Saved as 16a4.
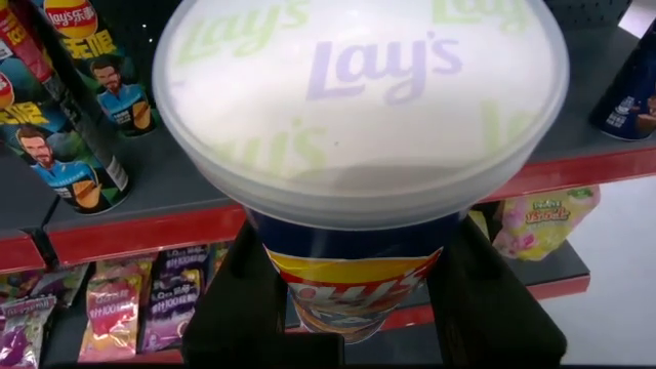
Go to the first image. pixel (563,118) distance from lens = 0.431 metres
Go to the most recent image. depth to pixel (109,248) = 0.374 metres
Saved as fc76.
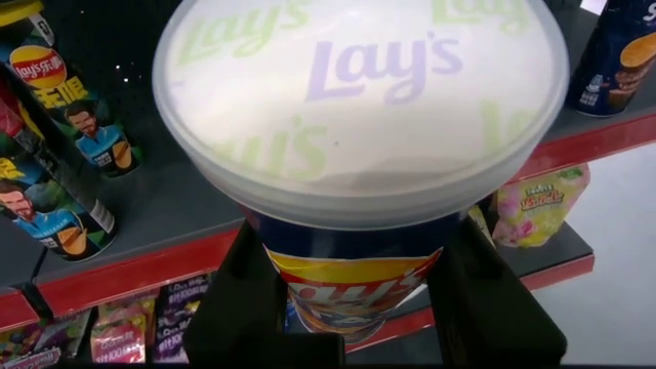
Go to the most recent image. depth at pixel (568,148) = 0.397 metres
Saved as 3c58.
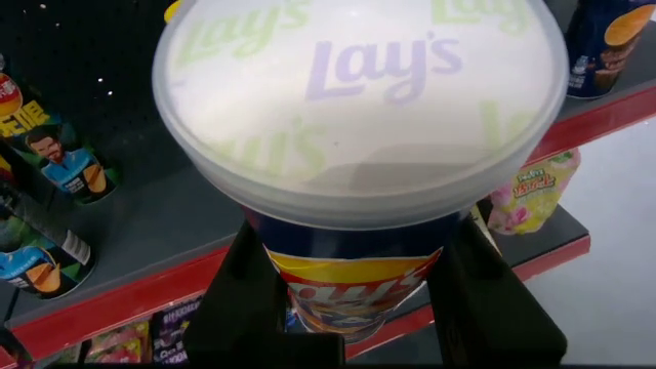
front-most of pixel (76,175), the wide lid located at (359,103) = the wide lid located at (359,103)
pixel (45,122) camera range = 0.363 metres
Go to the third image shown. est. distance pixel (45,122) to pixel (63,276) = 0.167 metres
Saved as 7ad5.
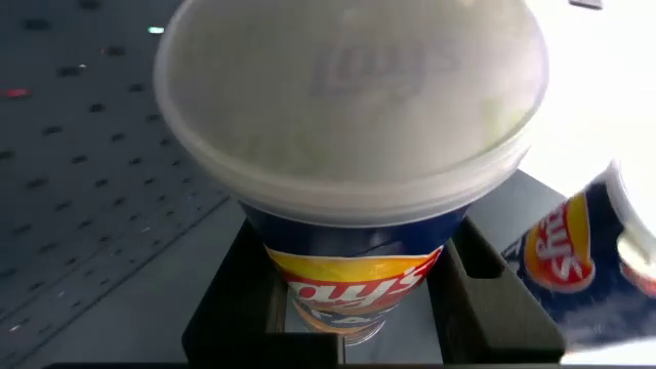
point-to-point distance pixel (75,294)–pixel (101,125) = 0.156 metres
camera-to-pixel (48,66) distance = 0.181 metres
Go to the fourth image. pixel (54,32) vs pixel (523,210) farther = pixel (523,210)
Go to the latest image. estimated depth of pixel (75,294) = 0.280 metres
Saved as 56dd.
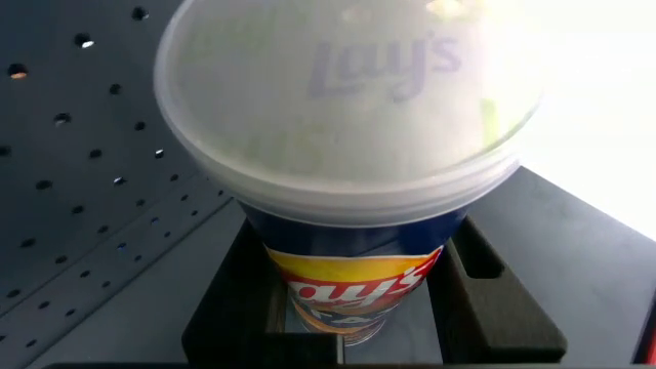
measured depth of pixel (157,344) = 0.228 metres
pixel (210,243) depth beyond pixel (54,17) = 0.137 metres
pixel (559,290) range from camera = 0.245 metres
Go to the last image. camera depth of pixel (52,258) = 0.198 metres
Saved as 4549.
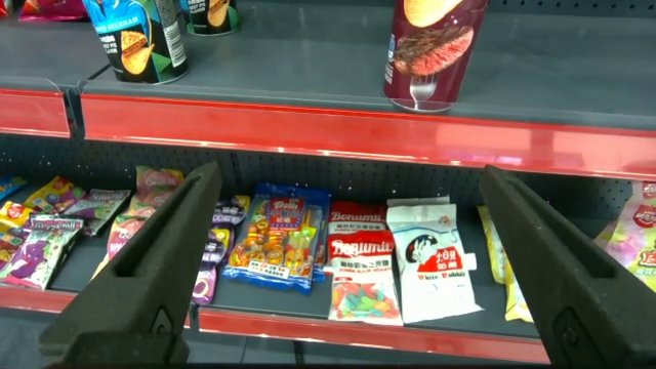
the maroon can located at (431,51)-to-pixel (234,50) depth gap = 0.122 metres
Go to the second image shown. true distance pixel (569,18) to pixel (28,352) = 1.249 metres
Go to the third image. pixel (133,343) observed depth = 0.694 metres
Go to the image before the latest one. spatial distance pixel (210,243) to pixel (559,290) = 0.267 metres
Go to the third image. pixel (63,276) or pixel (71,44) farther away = pixel (71,44)
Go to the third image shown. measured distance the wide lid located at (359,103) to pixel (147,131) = 0.558 metres
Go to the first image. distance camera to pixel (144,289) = 0.731 metres
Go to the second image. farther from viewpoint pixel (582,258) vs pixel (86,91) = pixel (582,258)
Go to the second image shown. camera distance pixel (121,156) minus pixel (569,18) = -0.136 metres
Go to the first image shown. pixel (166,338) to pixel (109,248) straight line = 0.384 metres
